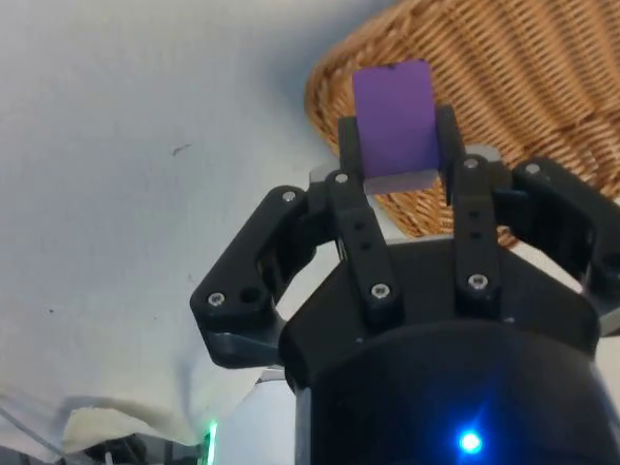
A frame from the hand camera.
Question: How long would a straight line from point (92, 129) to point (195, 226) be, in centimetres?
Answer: 10.5 cm

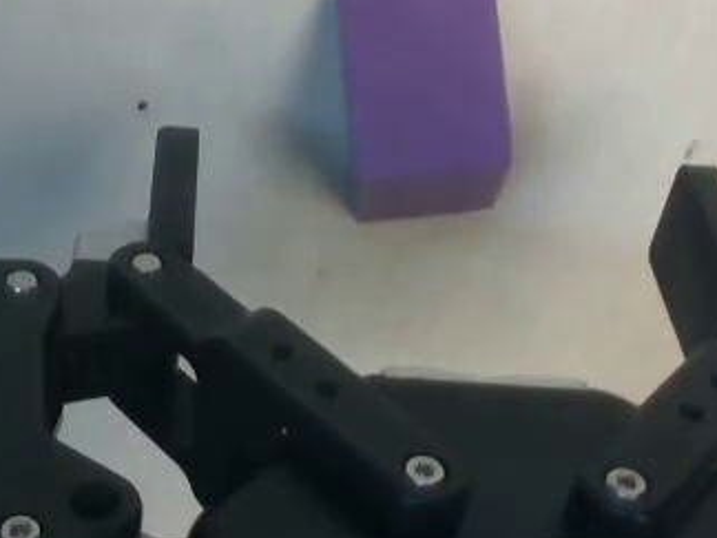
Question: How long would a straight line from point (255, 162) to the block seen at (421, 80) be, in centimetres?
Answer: 4.7 cm

